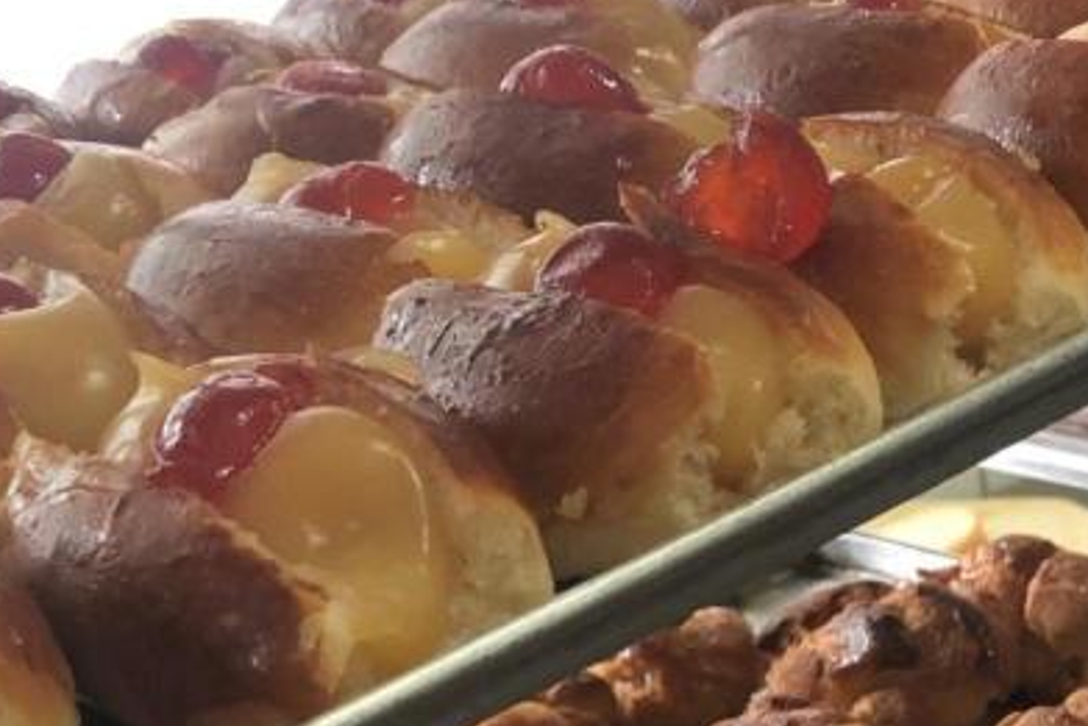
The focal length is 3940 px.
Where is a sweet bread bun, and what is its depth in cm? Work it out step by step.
Location: (265, 546)
Edges: (15, 574), (532, 524)
Apparent span = sqrt((532 - 15)^2 + (574 - 524)^2) = 519 px
True span: about 9.1 cm
Distance = focal length * true span / apparent span = 3940 * 9.1 / 519 = 69.1 cm
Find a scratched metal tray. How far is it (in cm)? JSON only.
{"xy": [719, 560], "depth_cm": 71.4}
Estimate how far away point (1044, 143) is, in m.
0.856
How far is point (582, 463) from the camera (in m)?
0.732
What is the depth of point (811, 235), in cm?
80.1
